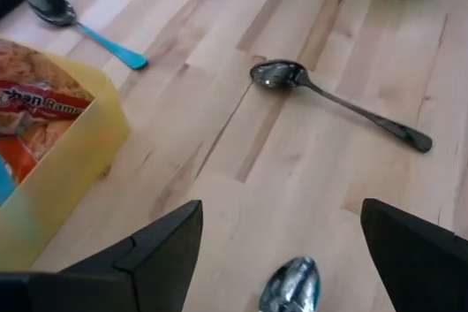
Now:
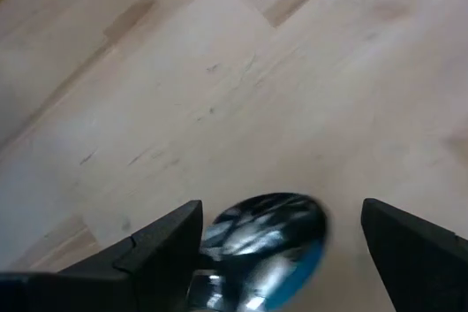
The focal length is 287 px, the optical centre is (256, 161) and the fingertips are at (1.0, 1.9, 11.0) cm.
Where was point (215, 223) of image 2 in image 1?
[271, 281]
